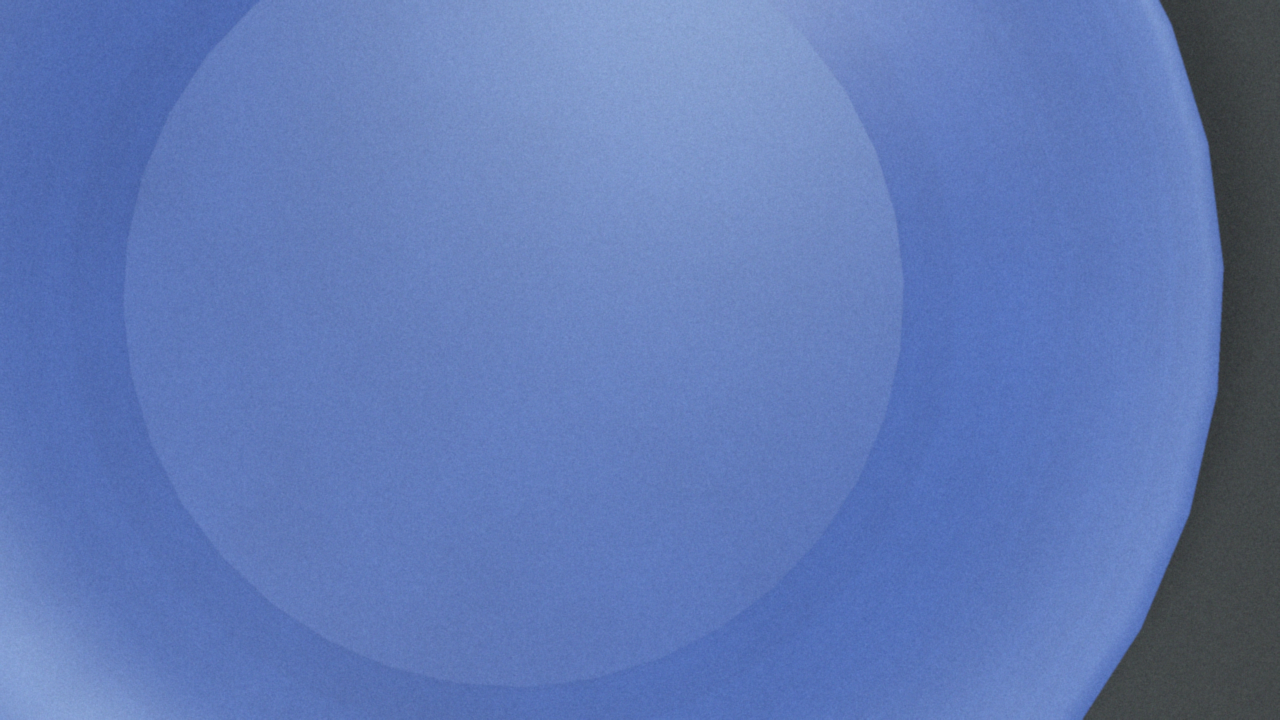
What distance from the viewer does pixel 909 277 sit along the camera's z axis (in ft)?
1.16

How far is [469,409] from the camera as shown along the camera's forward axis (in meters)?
0.35

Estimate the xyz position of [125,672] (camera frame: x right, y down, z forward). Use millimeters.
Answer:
(-75, 45, 345)

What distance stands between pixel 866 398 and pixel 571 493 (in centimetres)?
4.6

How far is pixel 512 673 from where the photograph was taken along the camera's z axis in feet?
1.16

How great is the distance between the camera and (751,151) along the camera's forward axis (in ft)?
1.16

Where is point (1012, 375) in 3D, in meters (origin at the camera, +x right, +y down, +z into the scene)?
(0.055, 0.002, 0.347)

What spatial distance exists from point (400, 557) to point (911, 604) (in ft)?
0.25

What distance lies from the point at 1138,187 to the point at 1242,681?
7.7cm

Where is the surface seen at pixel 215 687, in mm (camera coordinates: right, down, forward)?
(-62, 48, 347)

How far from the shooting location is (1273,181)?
358 mm

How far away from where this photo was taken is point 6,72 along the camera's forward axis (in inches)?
13.62

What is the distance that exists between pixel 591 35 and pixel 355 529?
8.2cm

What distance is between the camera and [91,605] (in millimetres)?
346

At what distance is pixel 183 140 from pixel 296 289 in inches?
1.10

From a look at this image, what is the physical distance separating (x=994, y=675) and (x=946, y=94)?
3.35 inches

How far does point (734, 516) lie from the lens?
353mm

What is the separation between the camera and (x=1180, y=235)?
1.113 ft
